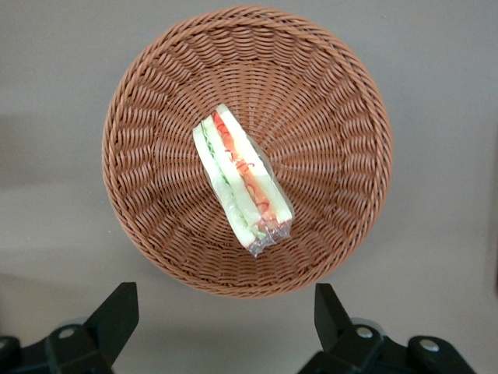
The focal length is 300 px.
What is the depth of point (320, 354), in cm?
8.7
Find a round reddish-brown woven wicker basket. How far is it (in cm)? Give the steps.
Location: (296, 87)
Edge pixels: (103, 152), (391, 152)
Size in pixels = 391 - 103 = 288 px
True size ≈ 28.6 cm
Distance from the camera = focal length · true size / size in pixels = 300 · 28.6 / 288 = 29.8 cm
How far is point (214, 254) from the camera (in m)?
0.358
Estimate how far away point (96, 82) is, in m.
0.341
